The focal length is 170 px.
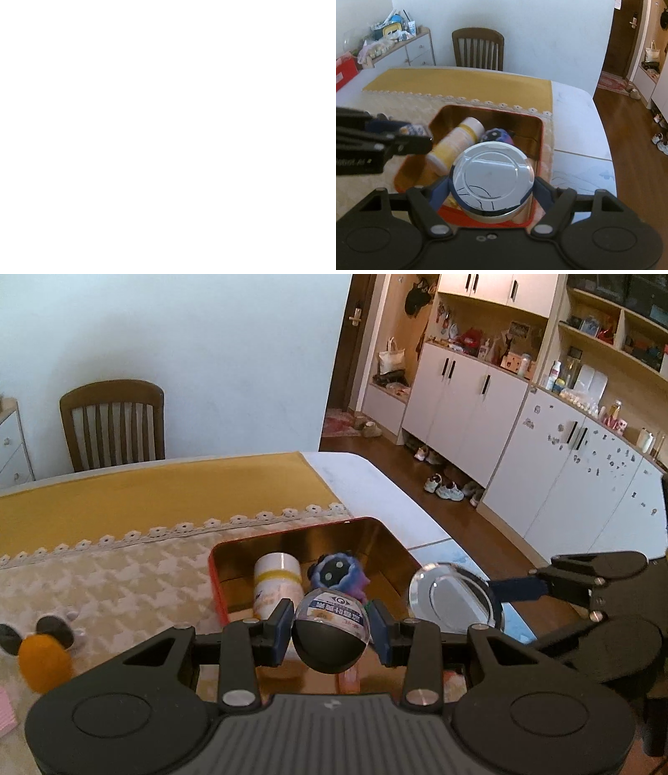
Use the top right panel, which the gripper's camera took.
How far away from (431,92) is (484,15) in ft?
2.784

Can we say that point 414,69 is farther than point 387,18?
No

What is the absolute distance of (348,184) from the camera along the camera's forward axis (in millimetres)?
236

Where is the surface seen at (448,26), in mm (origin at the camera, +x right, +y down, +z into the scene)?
(-374, -790, 1049)

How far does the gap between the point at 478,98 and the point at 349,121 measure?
328mm

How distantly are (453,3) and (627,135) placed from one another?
189.8 centimetres

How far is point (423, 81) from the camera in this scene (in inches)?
19.94

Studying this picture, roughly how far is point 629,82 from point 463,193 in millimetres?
3014

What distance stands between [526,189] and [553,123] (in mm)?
276

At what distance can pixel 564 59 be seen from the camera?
1071 mm

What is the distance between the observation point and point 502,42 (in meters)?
0.906

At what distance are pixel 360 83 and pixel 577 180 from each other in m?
0.848

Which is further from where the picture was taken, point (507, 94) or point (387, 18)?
point (387, 18)

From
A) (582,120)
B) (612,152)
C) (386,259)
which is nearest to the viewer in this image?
(386,259)

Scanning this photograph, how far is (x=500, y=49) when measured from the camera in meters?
0.943

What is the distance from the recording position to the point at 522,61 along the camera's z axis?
3.785 feet

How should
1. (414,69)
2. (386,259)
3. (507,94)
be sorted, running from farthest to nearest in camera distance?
1. (414,69)
2. (507,94)
3. (386,259)

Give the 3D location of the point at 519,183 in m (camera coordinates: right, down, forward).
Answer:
(0.013, 0.035, 0.124)

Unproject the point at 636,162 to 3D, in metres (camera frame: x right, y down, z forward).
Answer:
(1.191, 0.235, 1.201)

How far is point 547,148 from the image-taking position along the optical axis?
0.318 meters

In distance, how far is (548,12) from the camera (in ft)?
2.838

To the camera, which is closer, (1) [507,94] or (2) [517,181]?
(2) [517,181]

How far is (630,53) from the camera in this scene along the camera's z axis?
78.48 inches
